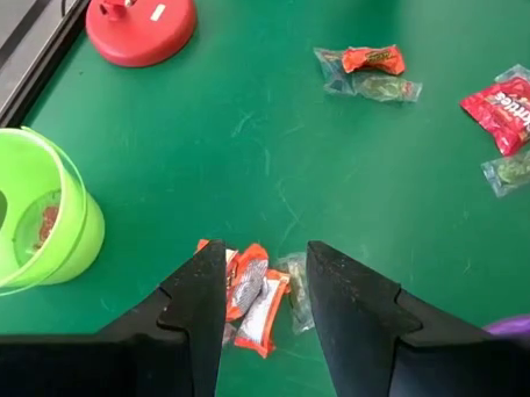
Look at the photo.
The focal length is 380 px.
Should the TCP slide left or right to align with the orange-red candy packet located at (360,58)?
right
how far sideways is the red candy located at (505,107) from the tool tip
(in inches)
right 11.1
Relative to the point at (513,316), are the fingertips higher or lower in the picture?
higher
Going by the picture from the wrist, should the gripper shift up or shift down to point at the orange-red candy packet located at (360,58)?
up
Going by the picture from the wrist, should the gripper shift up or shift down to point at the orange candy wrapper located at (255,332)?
down
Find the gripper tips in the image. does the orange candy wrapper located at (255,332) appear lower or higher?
lower
